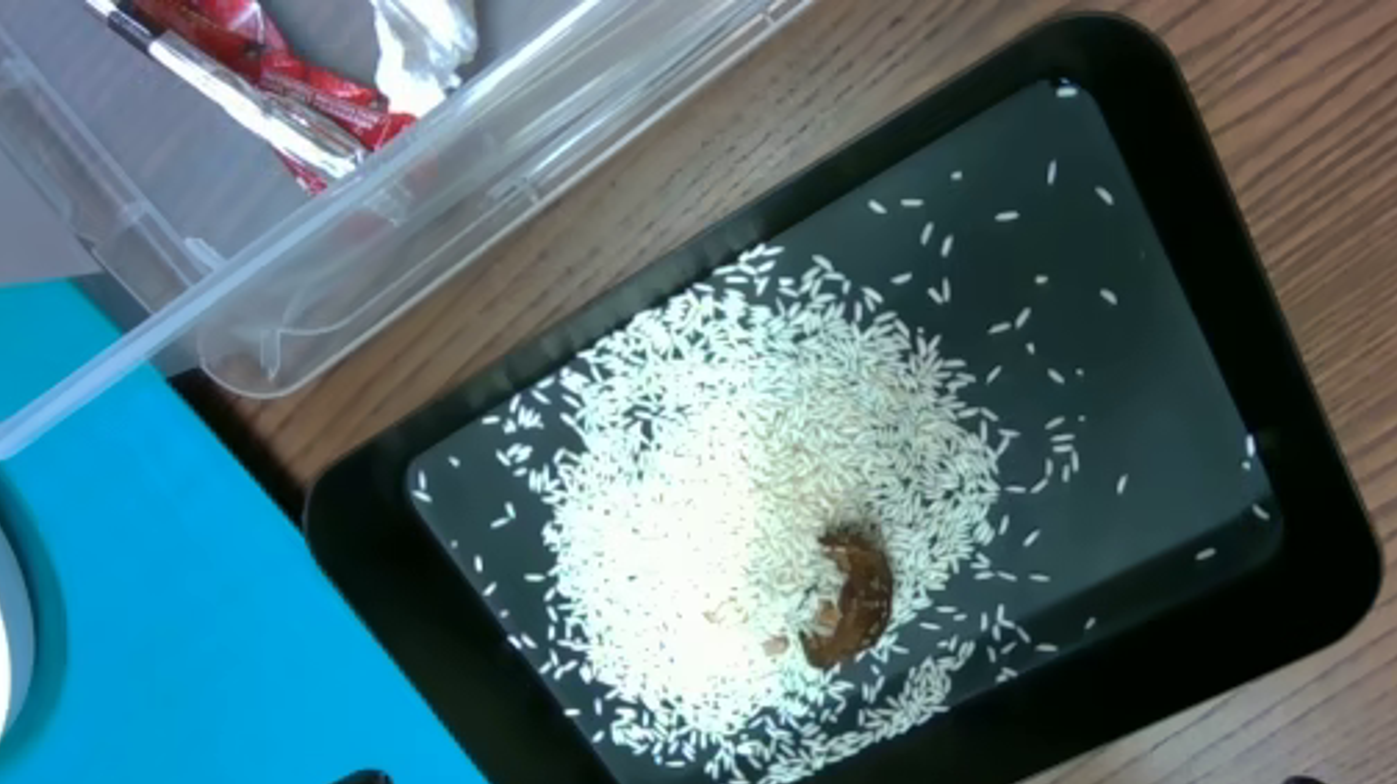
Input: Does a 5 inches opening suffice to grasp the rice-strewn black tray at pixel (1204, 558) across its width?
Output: No.
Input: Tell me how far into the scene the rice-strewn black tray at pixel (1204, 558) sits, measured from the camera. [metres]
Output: The rice-strewn black tray at pixel (1204, 558) sits about 0.292 metres away.
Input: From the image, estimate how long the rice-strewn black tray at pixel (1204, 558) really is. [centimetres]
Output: Best guess, 27.3 centimetres.
